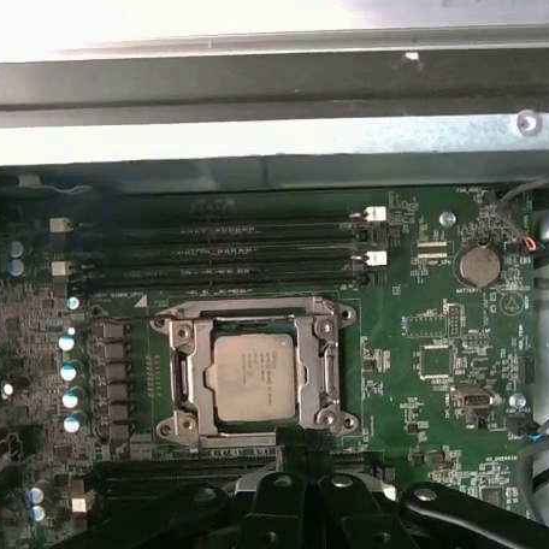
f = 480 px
1. Report the depth value at the green motherboard @ (432, 370). [inches] Just the number.
9.7
2. The cpu @ (254, 377) — how wide is it in reality, in inches? Just the number.
1.8
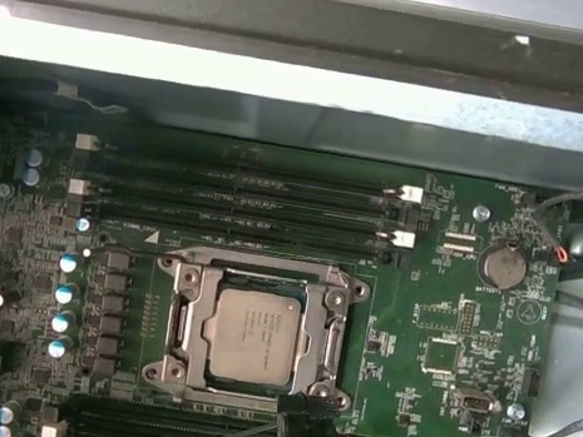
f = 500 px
3. Report the depth value at the cpu @ (256, 337). [inches] Just the number.
9.4
